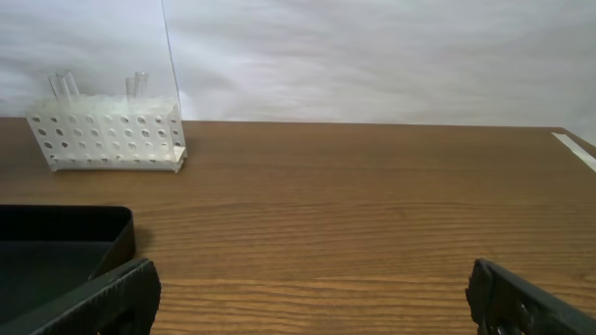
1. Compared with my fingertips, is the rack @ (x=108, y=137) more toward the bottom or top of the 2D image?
top
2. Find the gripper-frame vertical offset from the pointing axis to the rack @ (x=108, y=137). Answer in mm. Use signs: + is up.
-81
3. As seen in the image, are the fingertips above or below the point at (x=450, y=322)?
above
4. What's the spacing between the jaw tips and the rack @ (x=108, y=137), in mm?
440
